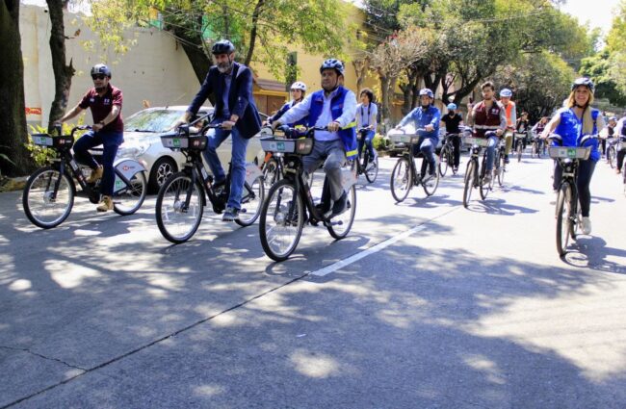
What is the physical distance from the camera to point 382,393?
3189 mm

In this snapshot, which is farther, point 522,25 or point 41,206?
point 522,25

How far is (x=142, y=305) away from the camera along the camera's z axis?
176 inches

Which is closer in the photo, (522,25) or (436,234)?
(436,234)

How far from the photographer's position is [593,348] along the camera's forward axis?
3939 millimetres

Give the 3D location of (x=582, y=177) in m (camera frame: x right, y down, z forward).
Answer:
(3.10, -0.31, 6.79)

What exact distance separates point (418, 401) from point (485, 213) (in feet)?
21.8

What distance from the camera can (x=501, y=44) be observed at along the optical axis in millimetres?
33156

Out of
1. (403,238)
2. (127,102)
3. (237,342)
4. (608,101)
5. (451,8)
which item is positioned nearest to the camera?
(237,342)

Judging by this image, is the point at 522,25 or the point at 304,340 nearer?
the point at 304,340

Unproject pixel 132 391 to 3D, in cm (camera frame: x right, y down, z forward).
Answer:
(-95, 99, 311)

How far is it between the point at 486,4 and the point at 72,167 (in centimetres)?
3038

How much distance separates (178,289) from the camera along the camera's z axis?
4.89 metres

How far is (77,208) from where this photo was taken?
8711mm

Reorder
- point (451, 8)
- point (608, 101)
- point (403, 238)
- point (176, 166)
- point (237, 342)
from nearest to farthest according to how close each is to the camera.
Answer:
1. point (237, 342)
2. point (403, 238)
3. point (176, 166)
4. point (451, 8)
5. point (608, 101)

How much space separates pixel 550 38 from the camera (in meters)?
37.9

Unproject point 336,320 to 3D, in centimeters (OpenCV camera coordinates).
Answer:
(17, 84, 426)

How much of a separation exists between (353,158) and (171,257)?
3966mm

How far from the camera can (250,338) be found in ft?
12.8

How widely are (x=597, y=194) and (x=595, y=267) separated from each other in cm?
695

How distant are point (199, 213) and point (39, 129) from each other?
22.9ft

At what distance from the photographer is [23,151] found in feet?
35.9

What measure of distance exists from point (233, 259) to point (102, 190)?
279 cm
